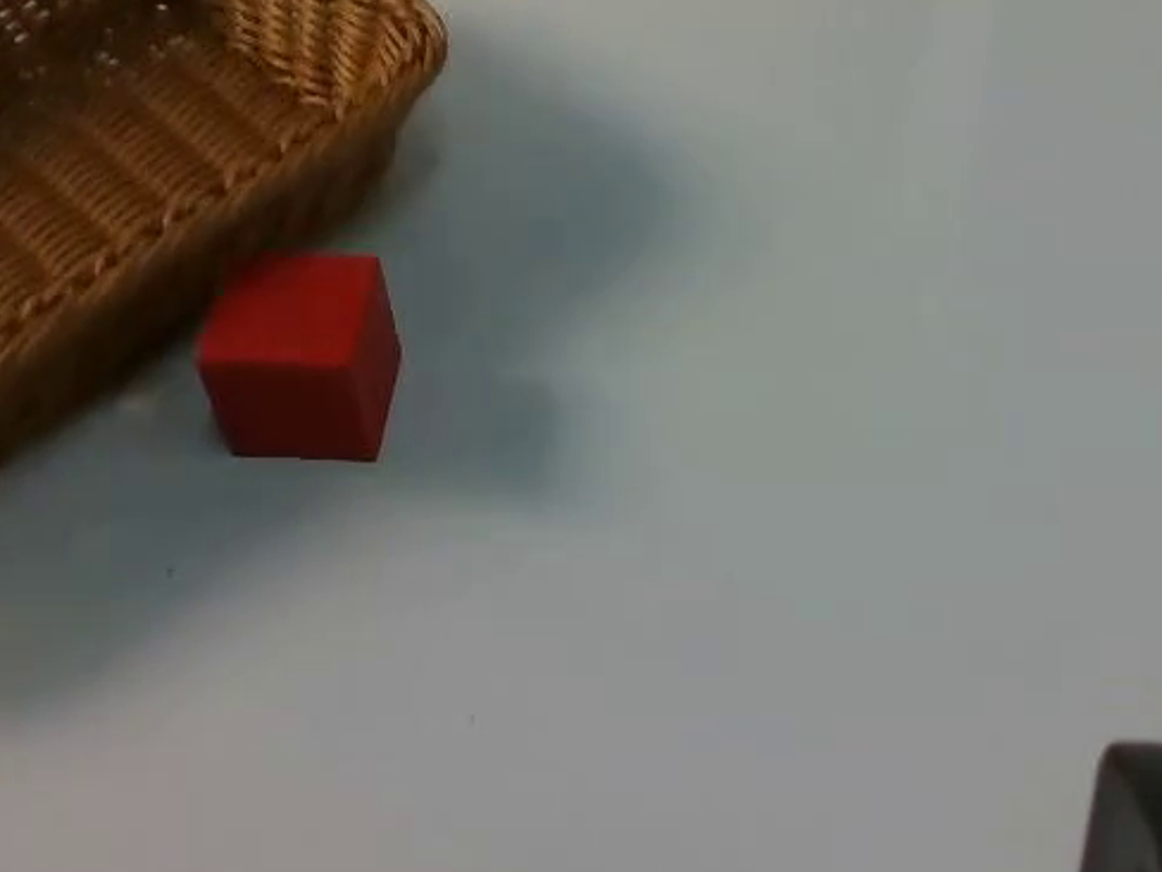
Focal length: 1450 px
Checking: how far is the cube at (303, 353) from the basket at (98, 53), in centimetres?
24.1
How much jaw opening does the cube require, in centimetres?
7.0
